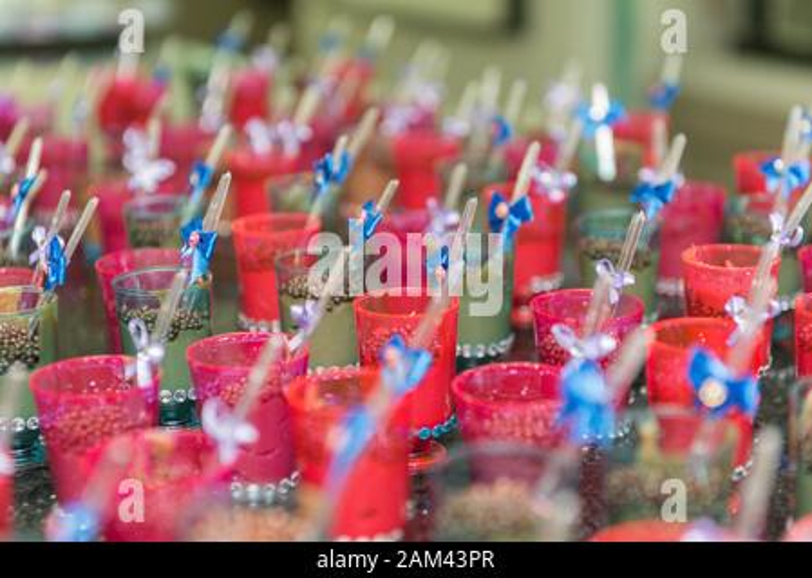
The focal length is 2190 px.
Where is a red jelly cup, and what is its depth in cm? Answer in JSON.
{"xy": [371, 466], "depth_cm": 77.7}
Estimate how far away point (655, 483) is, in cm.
75.4
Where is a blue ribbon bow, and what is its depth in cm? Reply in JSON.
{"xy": [586, 403], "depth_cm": 75.5}
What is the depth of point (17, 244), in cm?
102.3
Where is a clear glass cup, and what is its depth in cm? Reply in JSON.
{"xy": [179, 333], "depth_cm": 91.1}
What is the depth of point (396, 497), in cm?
78.9
